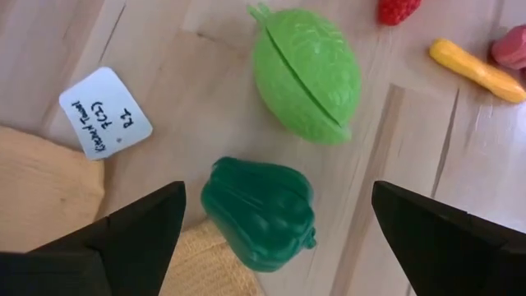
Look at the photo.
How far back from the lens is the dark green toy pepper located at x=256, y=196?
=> Its depth is about 116 millimeters.
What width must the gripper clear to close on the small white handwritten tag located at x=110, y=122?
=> About 35 millimeters, judging by the image.
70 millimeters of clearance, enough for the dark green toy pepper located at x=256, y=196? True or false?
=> true
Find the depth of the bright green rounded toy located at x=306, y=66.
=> It's about 112 millimeters away.
